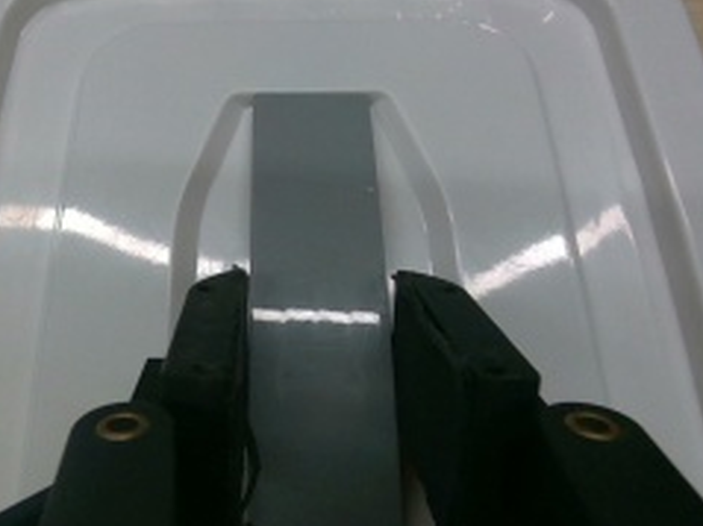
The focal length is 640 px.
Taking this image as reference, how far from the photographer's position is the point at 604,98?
0.155m

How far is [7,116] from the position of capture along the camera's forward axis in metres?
0.140

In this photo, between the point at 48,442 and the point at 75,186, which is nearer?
the point at 48,442

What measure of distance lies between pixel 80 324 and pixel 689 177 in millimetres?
130

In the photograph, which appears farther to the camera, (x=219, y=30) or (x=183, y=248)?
(x=219, y=30)

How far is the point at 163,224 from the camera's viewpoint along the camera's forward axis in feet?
0.435

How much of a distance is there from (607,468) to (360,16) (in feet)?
0.409

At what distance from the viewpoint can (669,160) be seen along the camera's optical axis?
14.7 centimetres

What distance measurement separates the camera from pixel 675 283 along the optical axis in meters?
0.139

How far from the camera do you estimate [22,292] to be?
0.124 meters

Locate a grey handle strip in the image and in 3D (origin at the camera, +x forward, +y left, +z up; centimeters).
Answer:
[313, 224], at (11.3, 0.7, 0.7)

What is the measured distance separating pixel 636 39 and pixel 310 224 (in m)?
0.098

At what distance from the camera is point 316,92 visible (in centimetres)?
13.6

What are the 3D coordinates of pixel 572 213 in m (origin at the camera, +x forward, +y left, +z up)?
(0.143, -0.046, 0.010)

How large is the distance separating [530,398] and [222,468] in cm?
3.7

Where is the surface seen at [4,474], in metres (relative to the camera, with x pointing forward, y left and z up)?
(0.110, 0.065, -0.040)

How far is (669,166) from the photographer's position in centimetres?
14.6

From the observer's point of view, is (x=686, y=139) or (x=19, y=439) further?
(x=686, y=139)
